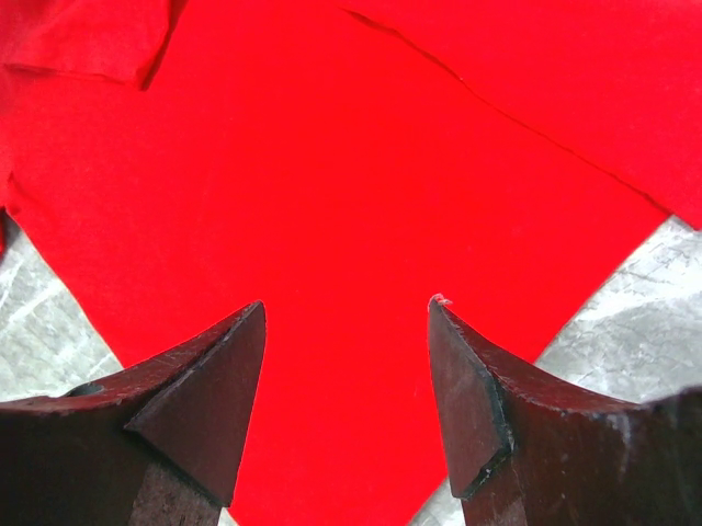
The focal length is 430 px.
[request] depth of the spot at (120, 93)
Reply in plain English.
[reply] Somewhere near 324 millimeters.
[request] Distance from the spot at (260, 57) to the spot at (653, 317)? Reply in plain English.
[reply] The distance is about 278 millimeters.
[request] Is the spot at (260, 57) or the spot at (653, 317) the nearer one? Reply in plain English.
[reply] The nearer one is the spot at (653, 317).
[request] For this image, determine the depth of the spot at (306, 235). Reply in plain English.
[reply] 268 millimeters or so.
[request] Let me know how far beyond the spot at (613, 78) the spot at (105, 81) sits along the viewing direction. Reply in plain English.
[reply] The spot at (105, 81) is 108 millimeters farther back.
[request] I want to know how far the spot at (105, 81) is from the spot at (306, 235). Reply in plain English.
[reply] Best guess: 212 millimeters.
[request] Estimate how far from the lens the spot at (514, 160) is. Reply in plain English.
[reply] That's 235 millimeters.
